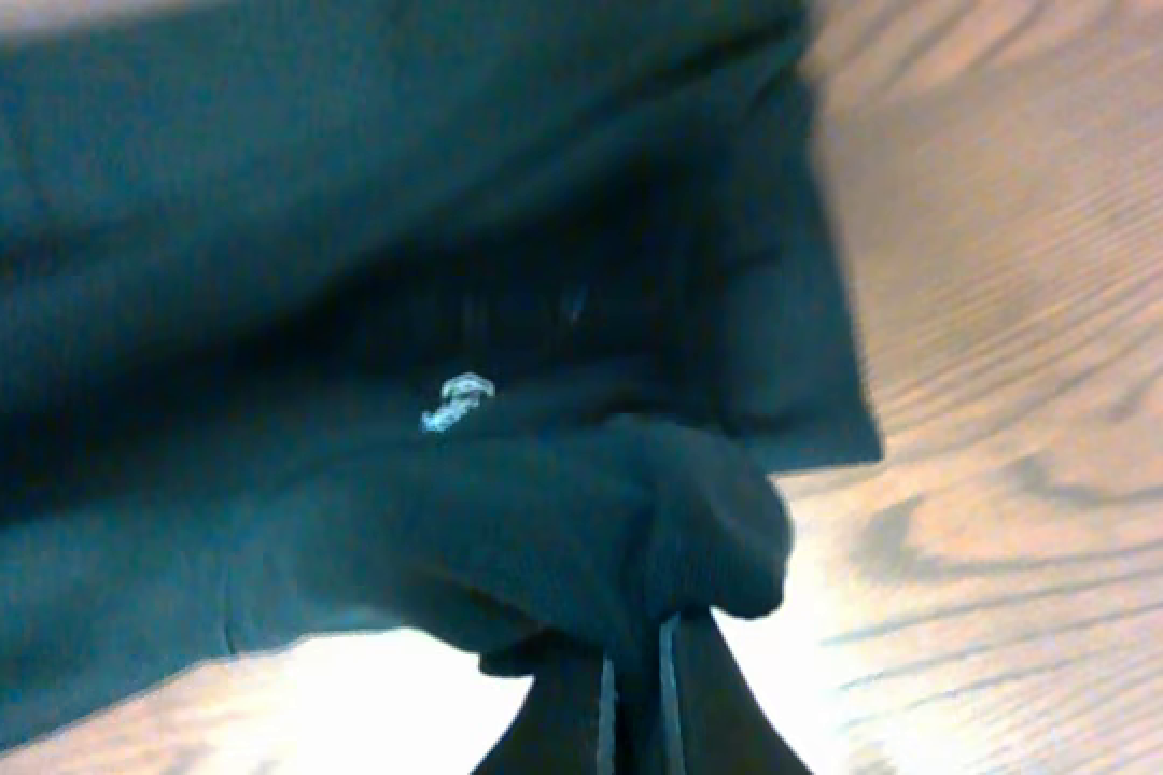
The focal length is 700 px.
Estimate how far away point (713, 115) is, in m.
0.330
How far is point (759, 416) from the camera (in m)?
0.324
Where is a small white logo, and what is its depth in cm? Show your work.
Pixel: (466, 388)
Opposite edges: (423, 422), (484, 378)
Size in the image = √((484 − 423)² + (422 − 378)²) = 75 px
Actual size ≈ 3.4 cm
Distance = focal length × actual size ÷ size in the image = 700 × 3.4 ÷ 75 = 31.7 cm
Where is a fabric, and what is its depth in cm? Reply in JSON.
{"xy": [246, 164], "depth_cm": 31.9}
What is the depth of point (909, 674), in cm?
32.2
